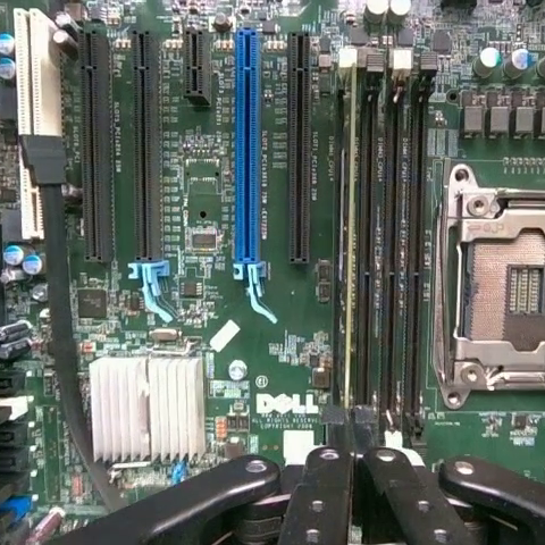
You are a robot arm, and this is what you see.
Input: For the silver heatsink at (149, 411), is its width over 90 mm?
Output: no
